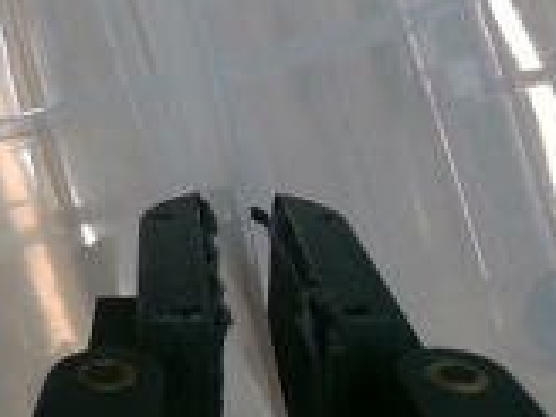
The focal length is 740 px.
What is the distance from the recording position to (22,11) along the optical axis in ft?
0.91

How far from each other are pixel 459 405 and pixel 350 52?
0.900 ft

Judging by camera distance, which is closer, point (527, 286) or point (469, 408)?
point (469, 408)

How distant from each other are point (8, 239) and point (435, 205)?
0.605ft

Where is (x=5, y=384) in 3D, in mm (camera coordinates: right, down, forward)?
(-101, 66, 262)

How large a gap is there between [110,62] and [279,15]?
0.254 ft

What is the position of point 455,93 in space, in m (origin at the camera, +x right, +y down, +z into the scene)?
(0.079, -0.052, 0.348)

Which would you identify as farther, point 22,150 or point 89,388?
point 22,150

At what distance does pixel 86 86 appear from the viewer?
285 mm

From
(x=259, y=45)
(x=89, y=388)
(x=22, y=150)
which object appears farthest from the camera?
(x=259, y=45)

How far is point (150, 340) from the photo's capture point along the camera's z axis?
0.257ft

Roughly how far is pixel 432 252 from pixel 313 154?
0.226 feet

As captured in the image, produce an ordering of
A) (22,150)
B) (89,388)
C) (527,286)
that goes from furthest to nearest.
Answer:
(527,286) > (22,150) > (89,388)

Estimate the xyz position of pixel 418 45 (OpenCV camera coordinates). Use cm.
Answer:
(6.2, -7.3, 34.3)

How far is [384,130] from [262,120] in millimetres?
57

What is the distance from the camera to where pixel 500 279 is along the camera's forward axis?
13.71 inches

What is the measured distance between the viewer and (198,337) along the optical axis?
3.12 inches

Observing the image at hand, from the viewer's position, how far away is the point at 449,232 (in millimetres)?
340

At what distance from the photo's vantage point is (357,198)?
32.5 centimetres

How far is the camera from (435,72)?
13.58 inches

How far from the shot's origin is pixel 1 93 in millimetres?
271

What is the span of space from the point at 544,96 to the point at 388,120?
85 mm

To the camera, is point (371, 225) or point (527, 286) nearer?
point (371, 225)
